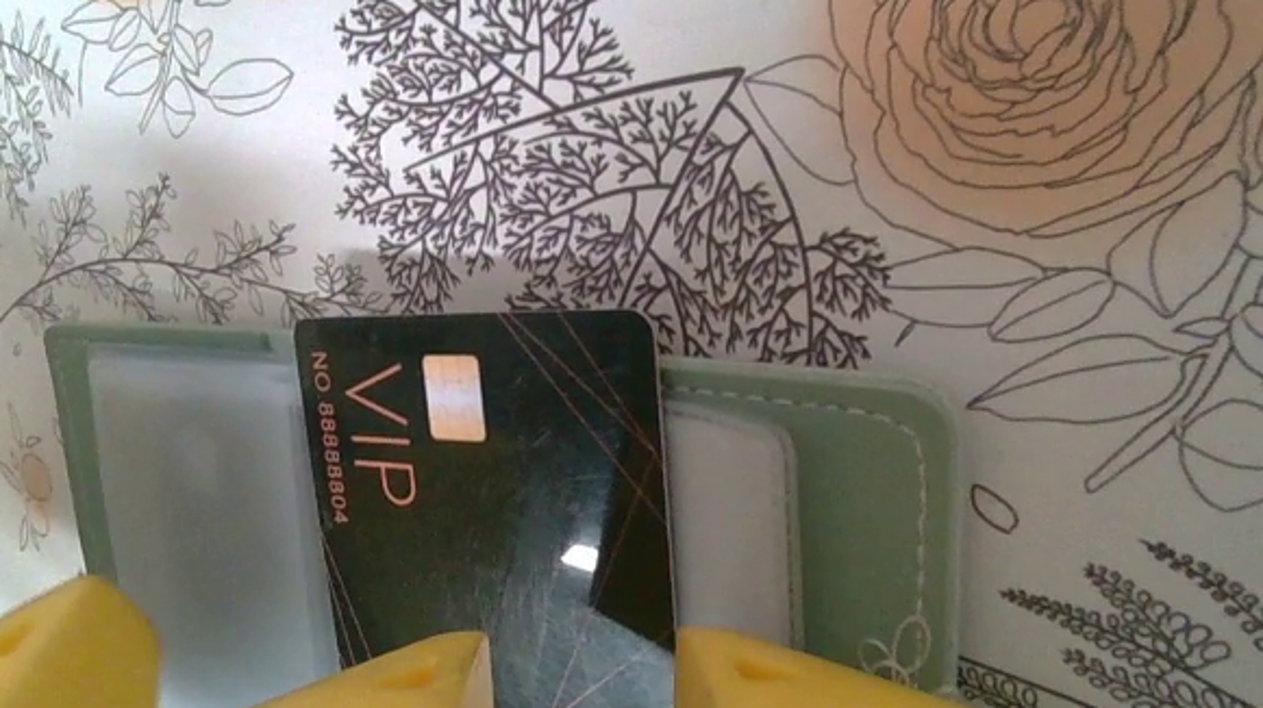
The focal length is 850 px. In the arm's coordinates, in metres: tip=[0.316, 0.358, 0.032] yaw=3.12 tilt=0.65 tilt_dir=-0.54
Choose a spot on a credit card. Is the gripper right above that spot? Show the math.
Credit card: at (488, 444)
Going straight down, the gripper lands at: (630, 630)
Error right in the image ≈ -0.018 m
Error up in the image ≈ 0.022 m
Image right, in the arm's axes = (cos(yaw), sin(yaw)) = (cos(3.12), sin(3.12)) = (-1.000, 0.022)
Image up, in the arm's axes = (-sin(yaw), cos(yaw)) = (-0.022, -1.000)
Move = error right · image right + error up · image up = -0.018 · (-1.000, 0.022) + 0.022 · (-0.022, -1.000) = (0.018, -0.022) m
New position = tip + move = (0.316, 0.358) + (0.018, -0.022) = (0.334, 0.336) m
Distance to move = √(0.018² + (-0.022)²) = 0.028 m
Lined up (within 0.02 m)? 0.028 ≥ 0.02, so no
